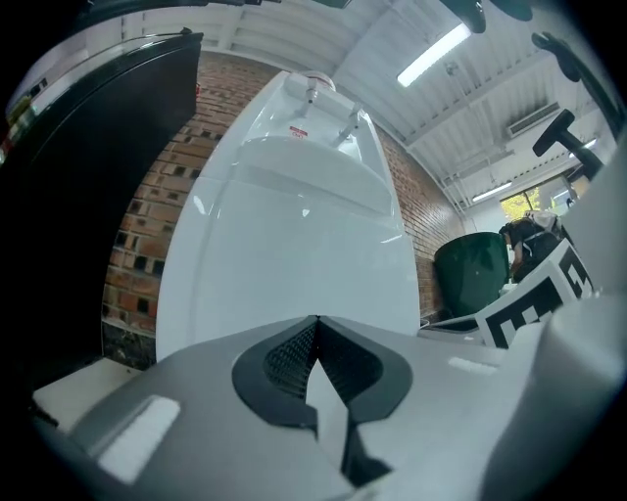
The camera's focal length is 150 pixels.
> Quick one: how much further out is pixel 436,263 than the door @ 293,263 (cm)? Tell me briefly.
Approximately 102.3 cm.
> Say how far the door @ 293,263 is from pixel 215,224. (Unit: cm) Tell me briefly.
Somewhere around 8.1 cm.
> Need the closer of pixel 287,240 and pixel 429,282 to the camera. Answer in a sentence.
Pixel 287,240 is closer.
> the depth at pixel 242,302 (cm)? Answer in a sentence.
The camera is 11.7 cm from pixel 242,302.
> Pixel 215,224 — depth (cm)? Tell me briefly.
Looks like 11.1 cm.
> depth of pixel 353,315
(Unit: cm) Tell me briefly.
Depth: 16.8 cm.
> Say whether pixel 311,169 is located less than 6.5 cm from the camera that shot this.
no
